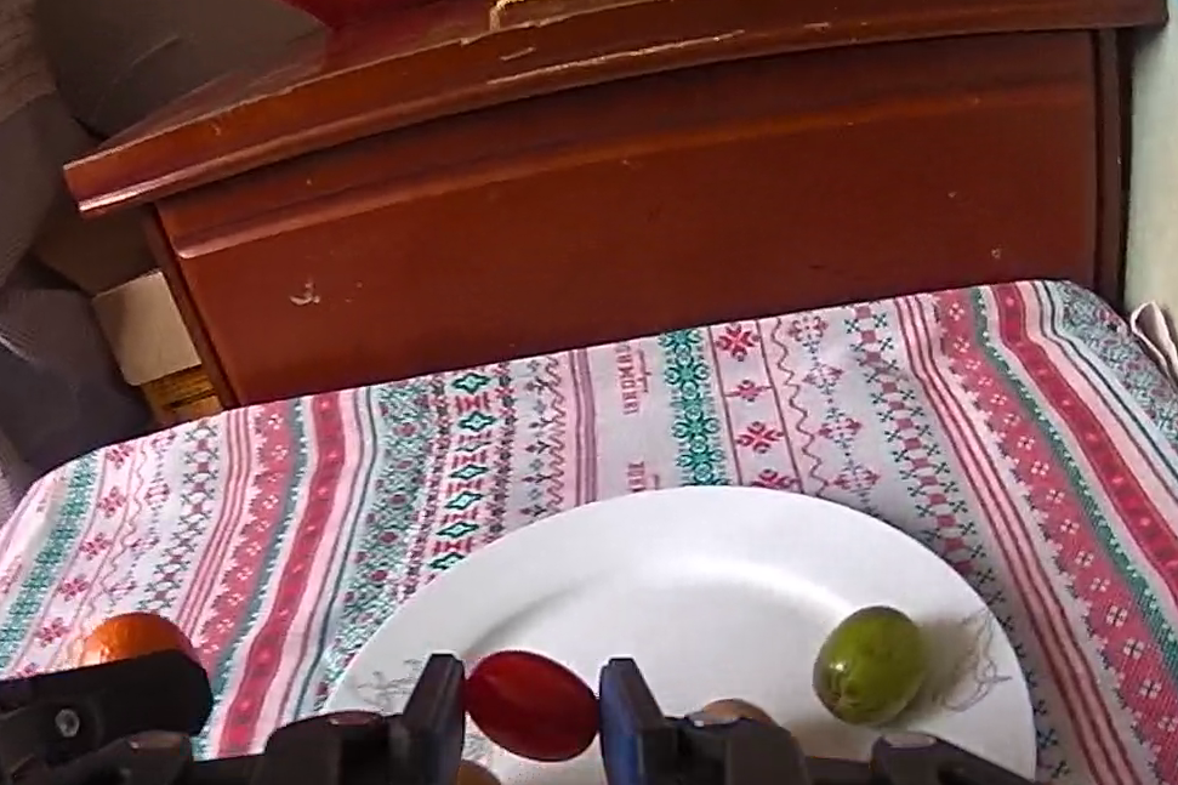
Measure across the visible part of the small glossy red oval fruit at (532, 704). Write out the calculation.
Actual size ≈ 1.6 cm
Endpoints: (509, 751), (554, 661)
Apparent size = √((554 − 509)² + (751 − 661)²) = 101 px
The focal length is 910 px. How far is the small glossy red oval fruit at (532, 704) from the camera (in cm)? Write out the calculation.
Distance from the camera = focal length × actual size / apparent size = 910 × 1.6 / 101 = 14.4 cm
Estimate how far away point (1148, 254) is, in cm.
33.4
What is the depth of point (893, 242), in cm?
36.3
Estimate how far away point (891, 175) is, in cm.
34.5
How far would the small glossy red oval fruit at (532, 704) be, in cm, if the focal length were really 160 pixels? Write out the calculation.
Distance from the camera = focal length × actual size / apparent size = 160 × 1.6 / 101 = 2.5 cm
